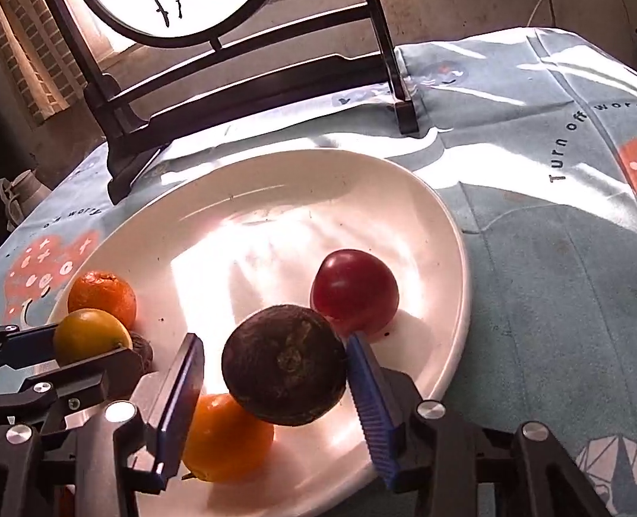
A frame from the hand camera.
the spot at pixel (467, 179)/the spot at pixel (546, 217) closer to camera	spot at pixel (546, 217)
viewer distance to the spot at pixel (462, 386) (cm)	13.4
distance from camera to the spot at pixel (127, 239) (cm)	25.6
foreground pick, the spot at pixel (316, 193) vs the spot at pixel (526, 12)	spot at pixel (316, 193)
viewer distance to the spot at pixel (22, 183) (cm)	76.1
